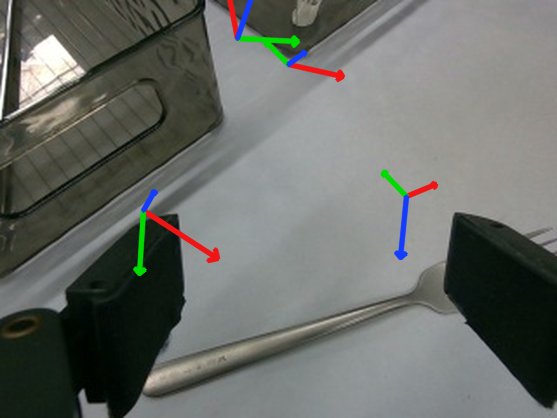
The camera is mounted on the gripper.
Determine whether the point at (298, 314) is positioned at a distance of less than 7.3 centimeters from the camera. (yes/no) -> no
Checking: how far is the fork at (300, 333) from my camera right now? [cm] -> 17 centimeters
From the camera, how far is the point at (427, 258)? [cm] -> 18 centimeters
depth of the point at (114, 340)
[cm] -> 6 centimeters
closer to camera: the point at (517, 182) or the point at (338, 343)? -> the point at (338, 343)
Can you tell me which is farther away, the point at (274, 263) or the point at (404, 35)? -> the point at (404, 35)
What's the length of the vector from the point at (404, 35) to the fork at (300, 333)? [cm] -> 20 centimeters
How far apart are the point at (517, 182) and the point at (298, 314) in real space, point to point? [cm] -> 14 centimeters
